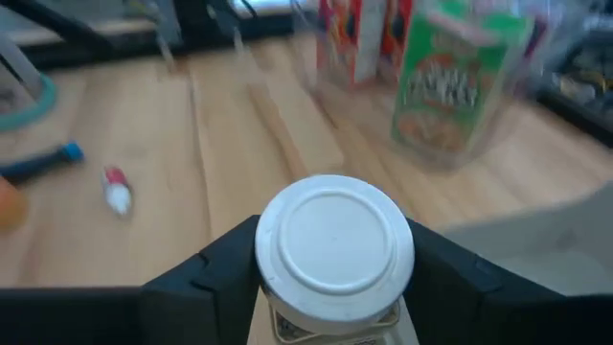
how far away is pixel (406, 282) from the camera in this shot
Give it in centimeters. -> From the lens, pixel (406, 282) is about 8.2 cm away.
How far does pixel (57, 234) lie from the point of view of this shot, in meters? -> The camera sees pixel (57, 234) at a depth of 0.248 m.
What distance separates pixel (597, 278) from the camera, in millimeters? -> Along the camera's viewing axis, pixel (597, 278) is 210 mm out.
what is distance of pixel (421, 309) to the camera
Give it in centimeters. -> Seen from the camera, pixel (421, 309) lies at a depth of 8.2 cm.
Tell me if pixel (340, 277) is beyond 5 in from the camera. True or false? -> False.
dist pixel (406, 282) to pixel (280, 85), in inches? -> Measured point to point, pixel (406, 282) and pixel (280, 85) are 14.0 in apart.
